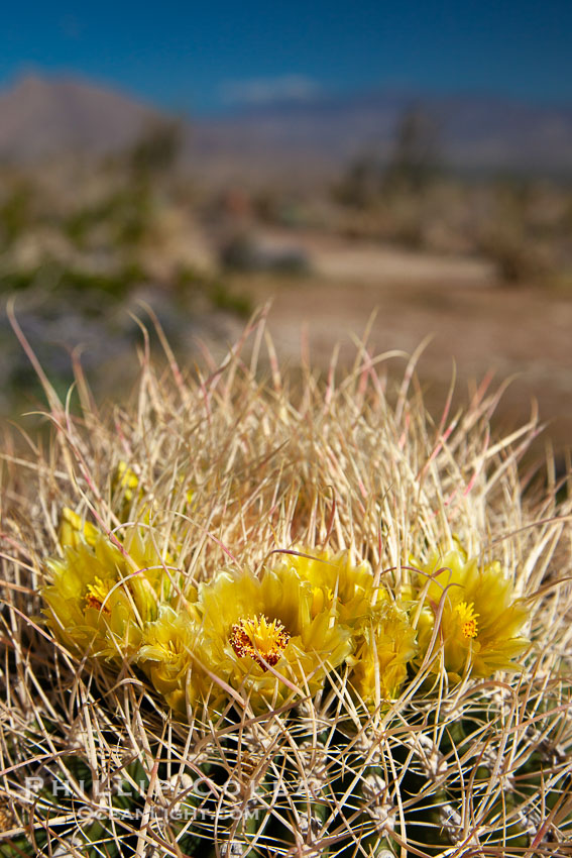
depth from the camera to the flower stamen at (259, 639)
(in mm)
About 361 millimetres.

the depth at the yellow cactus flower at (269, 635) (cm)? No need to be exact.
About 36 centimetres.

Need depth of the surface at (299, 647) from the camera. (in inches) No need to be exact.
About 14 inches.

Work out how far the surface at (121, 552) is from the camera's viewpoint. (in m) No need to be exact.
About 0.39 metres.

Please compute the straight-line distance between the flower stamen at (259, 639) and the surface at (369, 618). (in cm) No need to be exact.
About 4 centimetres.

